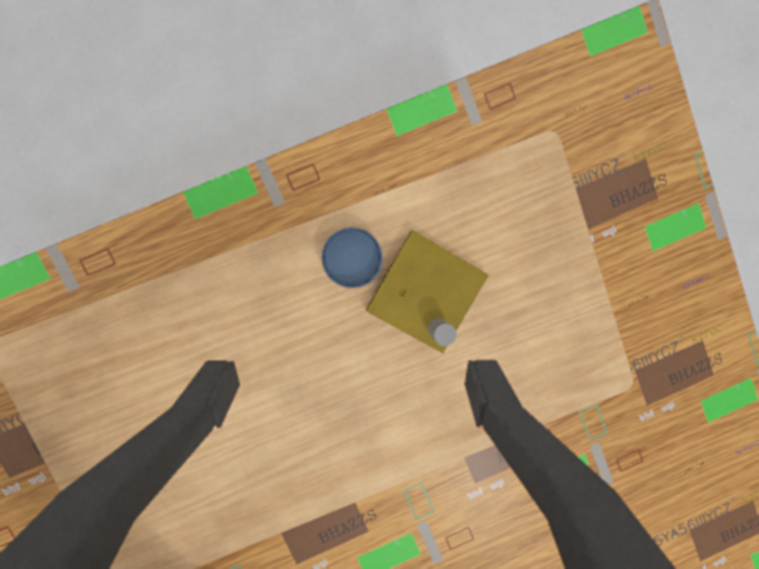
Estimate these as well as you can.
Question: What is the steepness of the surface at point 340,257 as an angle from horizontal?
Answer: 0 degrees.

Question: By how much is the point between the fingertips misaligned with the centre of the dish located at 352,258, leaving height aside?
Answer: 38 mm.

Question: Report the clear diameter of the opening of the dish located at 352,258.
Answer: 51 mm.

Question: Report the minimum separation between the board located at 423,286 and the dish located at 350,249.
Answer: 8 mm.

